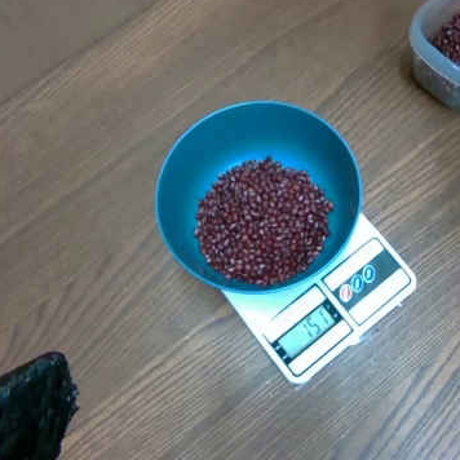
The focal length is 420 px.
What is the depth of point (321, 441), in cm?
37.0
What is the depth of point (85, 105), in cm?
50.0
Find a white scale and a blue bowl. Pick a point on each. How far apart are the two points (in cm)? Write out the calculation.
White scale: pixel (309, 319), depth ≈ 38.7 cm
Blue bowl: pixel (255, 129), depth ≈ 39.0 cm
Gap in the image plane ≈ 18.3 cm
Depth gap = 39.0 - 38.7 = 0.3 cm
Distance = √(gap in the image plane² + depth gap²) = √(18.3² + 0.3²) = 18.3 cm
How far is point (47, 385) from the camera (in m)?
0.085
